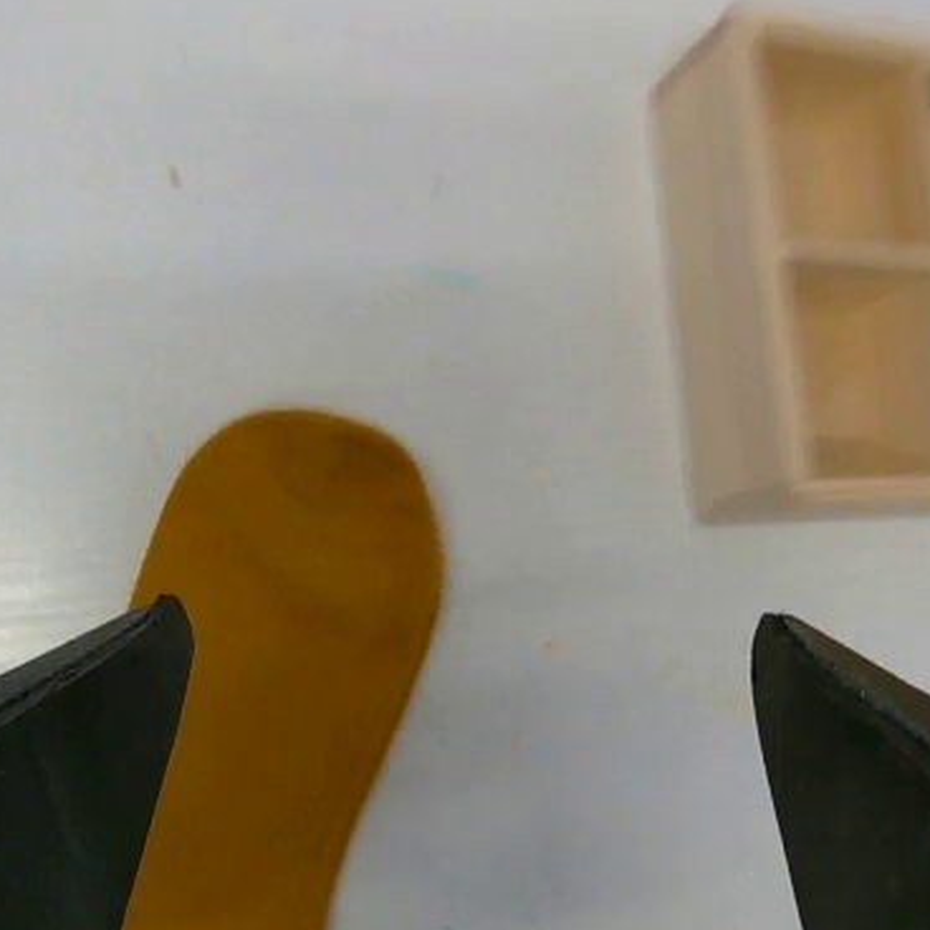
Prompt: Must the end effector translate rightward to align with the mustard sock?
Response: No

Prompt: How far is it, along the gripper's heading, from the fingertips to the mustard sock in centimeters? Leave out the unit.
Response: 8.1

